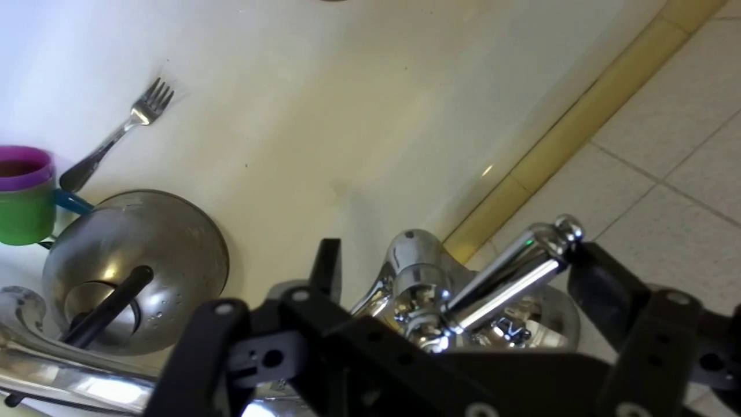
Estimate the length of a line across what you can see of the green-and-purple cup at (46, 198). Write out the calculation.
Physical size ≈ 10.5 cm
Edge pixels: (46, 153), (46, 237)
Size in the image = 237 − 153 = 84 px
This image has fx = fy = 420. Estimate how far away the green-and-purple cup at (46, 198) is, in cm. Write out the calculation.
Depth = focal length × physical size / size in the image = 420 × 10.5 / 84 = 52.5 cm
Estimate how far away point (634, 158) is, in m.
0.275
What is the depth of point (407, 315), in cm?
18.9
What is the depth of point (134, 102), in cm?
49.2
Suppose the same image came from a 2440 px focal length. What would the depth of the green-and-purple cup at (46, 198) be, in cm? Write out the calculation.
Depth = focal length × physical size / size in the image = 2440 × 10.5 / 84 = 305.0 cm
